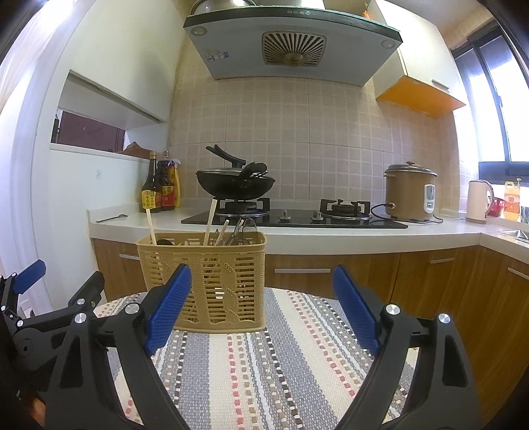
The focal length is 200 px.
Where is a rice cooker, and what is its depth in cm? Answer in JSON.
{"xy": [410, 184], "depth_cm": 70.5}
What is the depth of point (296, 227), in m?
0.565
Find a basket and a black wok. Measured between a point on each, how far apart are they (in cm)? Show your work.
Basket: at (224, 300), depth ~ 26.7 cm
Black wok: at (234, 182), depth ~ 66.6 cm
Gap in the image plane ~ 23.2 cm
Depth gap = 66.6 - 26.7 = 39.9 cm
Total distance = sqrt(gap in the image plane**2 + depth gap**2) = sqrt(23.2**2 + 39.9**2) = 46.2 cm
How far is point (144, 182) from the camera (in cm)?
86.5
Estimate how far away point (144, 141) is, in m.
1.026
